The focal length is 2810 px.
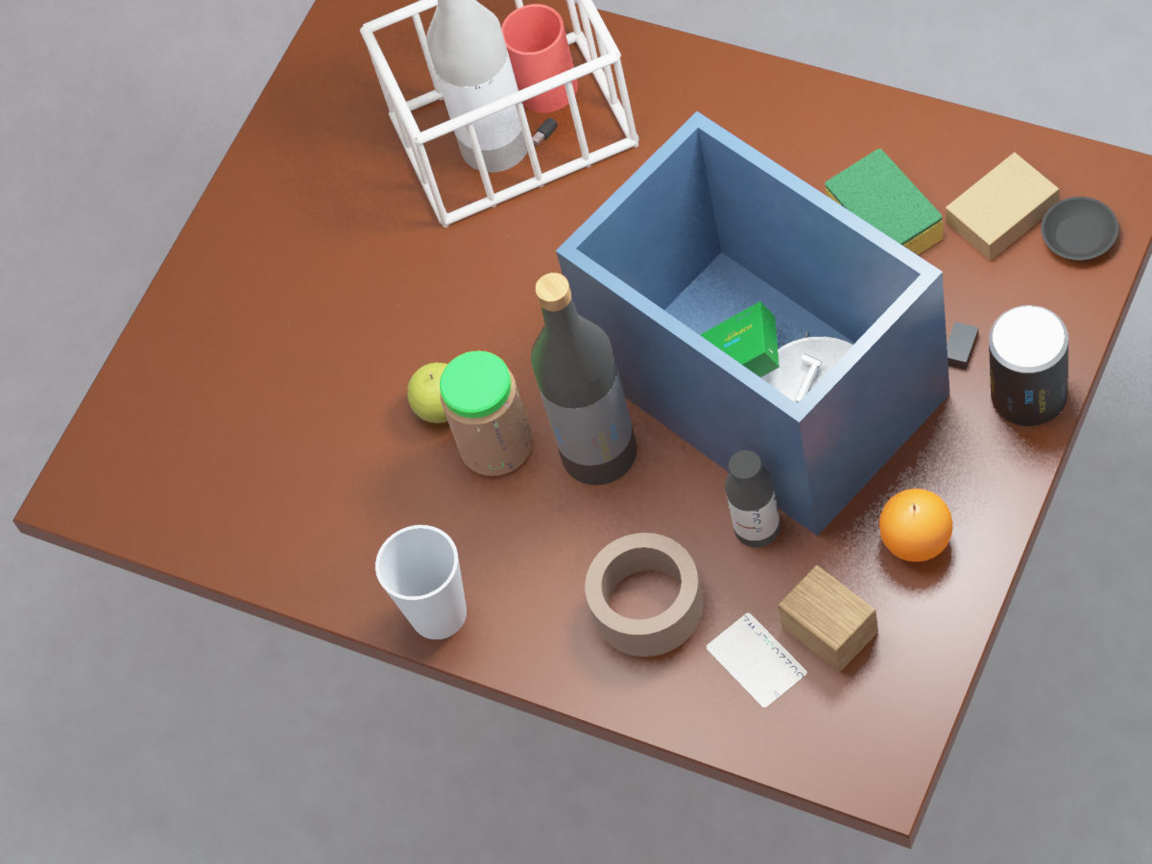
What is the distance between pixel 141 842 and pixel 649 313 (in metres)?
1.203

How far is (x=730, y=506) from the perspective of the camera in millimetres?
2648

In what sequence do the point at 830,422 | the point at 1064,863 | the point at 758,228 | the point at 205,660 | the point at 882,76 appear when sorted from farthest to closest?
the point at 882,76
the point at 205,660
the point at 1064,863
the point at 758,228
the point at 830,422

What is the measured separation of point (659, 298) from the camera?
2816mm

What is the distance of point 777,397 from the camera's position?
8.262 feet

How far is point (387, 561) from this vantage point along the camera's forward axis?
103.94 inches

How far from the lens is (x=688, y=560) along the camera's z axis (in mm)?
2645

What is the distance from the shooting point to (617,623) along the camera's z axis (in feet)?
8.604

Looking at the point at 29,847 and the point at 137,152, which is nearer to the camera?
the point at 29,847

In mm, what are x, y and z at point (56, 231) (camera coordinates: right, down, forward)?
(-723, -278, 3912)

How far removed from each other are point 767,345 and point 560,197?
0.335 metres

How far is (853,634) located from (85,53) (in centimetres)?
191.1

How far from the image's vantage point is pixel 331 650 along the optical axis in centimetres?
352.3

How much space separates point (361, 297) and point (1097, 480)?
3.481ft

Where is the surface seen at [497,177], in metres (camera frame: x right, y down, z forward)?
(-0.082, -0.268, 2.956)

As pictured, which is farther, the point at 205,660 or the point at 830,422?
the point at 205,660

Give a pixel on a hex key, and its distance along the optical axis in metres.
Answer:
(808, 375), 2.756 metres

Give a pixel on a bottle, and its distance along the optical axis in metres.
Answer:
(752,500), 2.617 metres

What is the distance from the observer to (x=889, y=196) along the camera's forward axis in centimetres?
282.3
